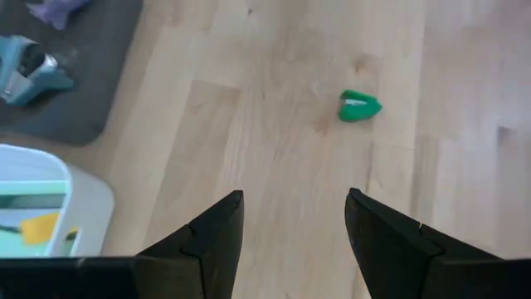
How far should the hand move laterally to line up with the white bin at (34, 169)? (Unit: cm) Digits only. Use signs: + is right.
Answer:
-16.9
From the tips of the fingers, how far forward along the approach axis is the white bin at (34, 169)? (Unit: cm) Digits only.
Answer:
6.9
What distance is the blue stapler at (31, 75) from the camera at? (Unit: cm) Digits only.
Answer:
22.3
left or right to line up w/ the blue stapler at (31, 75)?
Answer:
left
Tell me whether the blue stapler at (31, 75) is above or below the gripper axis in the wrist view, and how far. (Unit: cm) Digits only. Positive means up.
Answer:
+4.0
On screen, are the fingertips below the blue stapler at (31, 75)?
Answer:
yes
